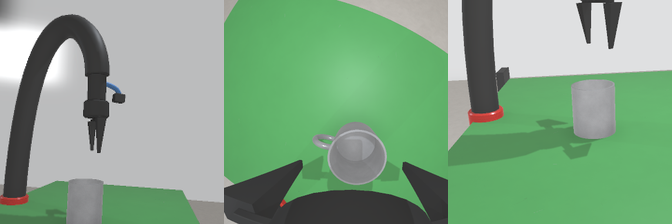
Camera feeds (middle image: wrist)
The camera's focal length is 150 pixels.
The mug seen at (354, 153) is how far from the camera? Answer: around 31.7 centimetres
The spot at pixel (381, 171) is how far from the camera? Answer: around 21.3 centimetres
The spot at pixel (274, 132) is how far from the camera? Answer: around 33.9 centimetres
